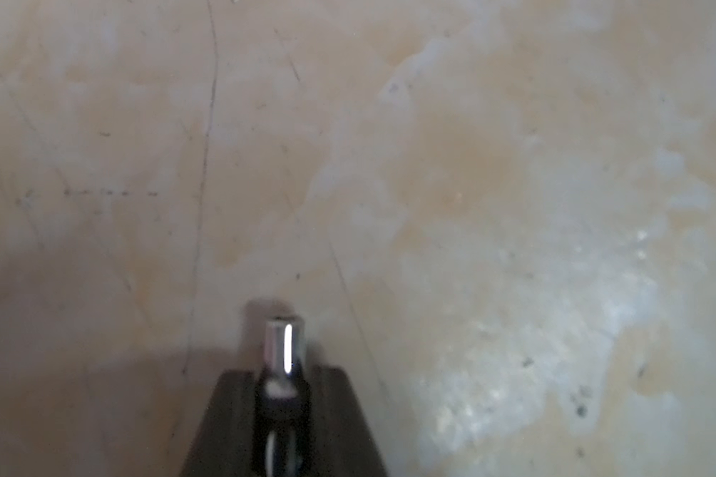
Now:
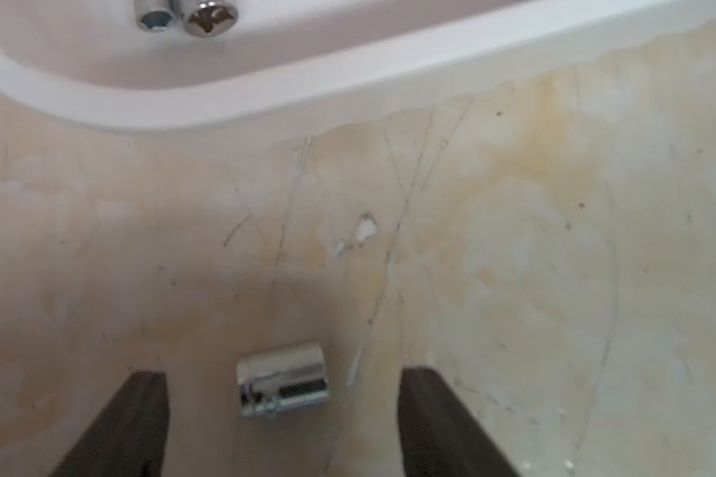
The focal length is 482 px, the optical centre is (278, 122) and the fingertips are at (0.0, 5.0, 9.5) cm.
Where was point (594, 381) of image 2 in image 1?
[206, 127]
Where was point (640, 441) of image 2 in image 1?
[261, 164]
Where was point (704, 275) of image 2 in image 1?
out of view
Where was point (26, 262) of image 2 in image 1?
out of view
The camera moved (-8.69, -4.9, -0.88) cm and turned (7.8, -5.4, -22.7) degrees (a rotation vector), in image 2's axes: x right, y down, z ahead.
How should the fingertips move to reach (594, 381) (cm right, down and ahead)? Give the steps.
Match in image 1: (206, 127)
Lens distortion: small
With the camera's turn undone = (206, 127) rotated by (-7.8, 5.4, 22.7) degrees = (241, 172)
Disparity in x = 241 - 594 = -353 px
Pixels from centre = 241 - 278 = -37 px
Depth = (focal length × move right - pixels from centre × move ahead) / disparity = (482 × (-8.69) - (-37) × (-0.88)) / (-353) = (-4188.58 - 32.56) / (-353) = -4221.14 / (-353) = 12.0 cm
Right of the camera ≈ 7.9 cm
Down from the camera ≈ 6.1 cm
Offset = (right, down, depth) - fingertips = (7.9, 6.1, 12.0) - (0.0, 5.0, 9.5) = (7.9, 1.1, 2.5) cm
If I closed now, would that point be between the fingertips? no
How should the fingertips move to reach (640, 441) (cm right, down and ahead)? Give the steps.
Match in image 1: (261, 164)
Lens distortion: small
With the camera's turn undone = (261, 164) rotated by (-7.8, 5.4, 22.7) degrees = (277, 228)
Disparity in x = 277 - 640 = -363 px
Pixels from centre = 277 - 278 = -1 px
Depth = (focal length × move right - pixels from centre × move ahead) / disparity = (482 × (-8.69) - (-1) × (-0.88)) / (-363) = (-4188.58 - 0.88) / (-363) = -4189.46 / (-363) = 11.5 cm
Right of the camera ≈ 8.7 cm
Down from the camera ≈ 7.2 cm
Offset = (right, down, depth) - fingertips = (8.7, 7.2, 11.5) - (0.0, 5.0, 9.5) = (8.7, 2.2, 2.0) cm
If I closed now, would that point be between the fingertips? no
